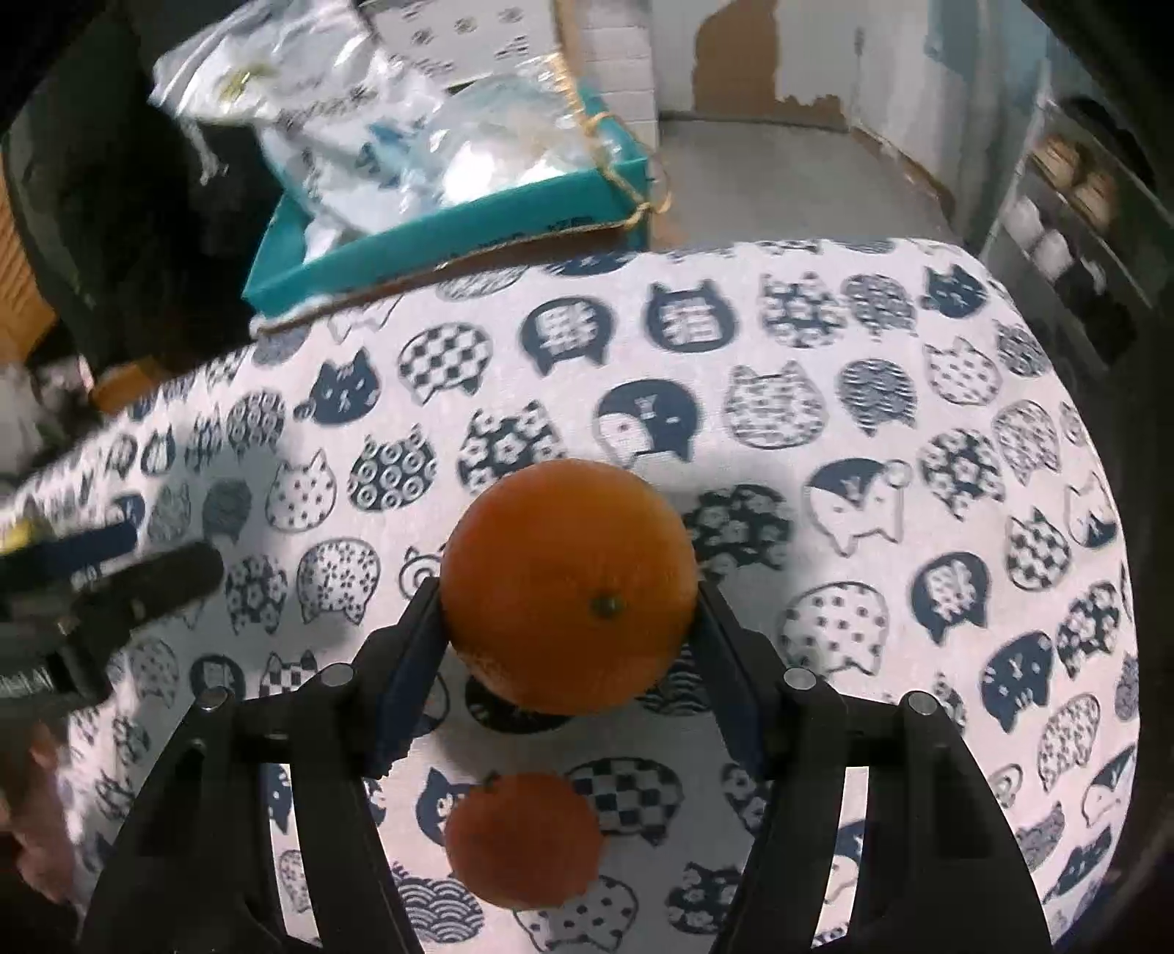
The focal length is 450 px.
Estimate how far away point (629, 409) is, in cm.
17.0
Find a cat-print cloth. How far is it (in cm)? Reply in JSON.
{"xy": [874, 459], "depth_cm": 14.8}
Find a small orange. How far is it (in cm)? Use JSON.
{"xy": [569, 571], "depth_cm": 9.1}
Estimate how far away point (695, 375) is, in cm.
16.9
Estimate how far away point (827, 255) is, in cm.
17.2
